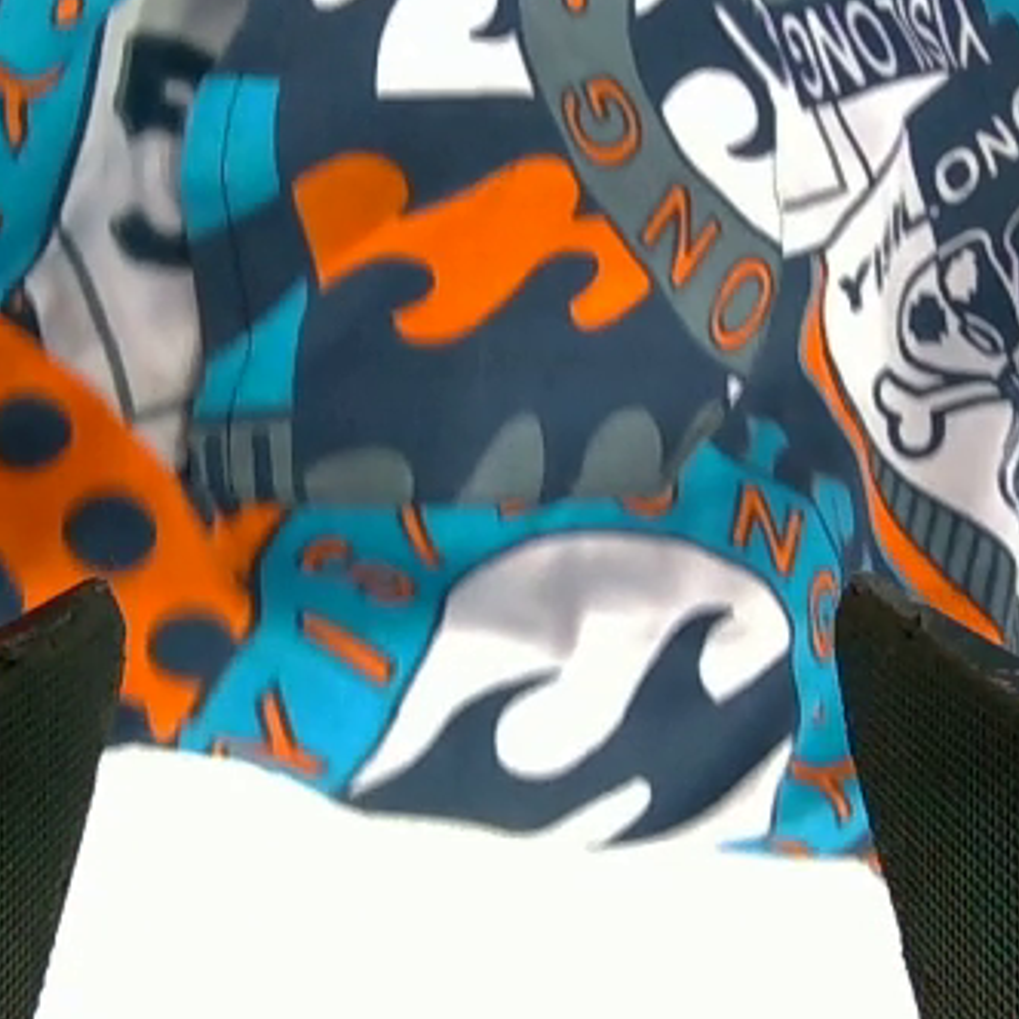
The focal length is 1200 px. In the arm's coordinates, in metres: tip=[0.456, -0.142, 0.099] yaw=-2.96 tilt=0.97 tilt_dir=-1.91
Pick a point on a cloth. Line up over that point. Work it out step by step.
Cloth: at (507, 234)
Where the gripper would land: (222, 529)
Error right in the image: about 0.057 m
Error up in the image: about 0.054 m
Image right, in the arm's axes = (cos(yaw), sin(yaw)) = (cos(-2.96), sin(-2.96)) = (-0.984, -0.181)
Image up, in the arm's axes = (-sin(yaw), cos(yaw)) = (0.181, -0.984)
Move = error right * image right + error up * image up = 0.057 * (-0.984, -0.181) + 0.054 * (0.181, -0.984) = (-0.046, -0.063) m
Goal = tip + move = (0.456, -0.142) + (-0.046, -0.063) = (0.410, -0.205) m
Distance to move = sqrt((-0.046)^2 + (-0.063)^2) = 0.078 m
Lined up to begin with (within 0.02 m)? 0.078 >= 0.02, so no
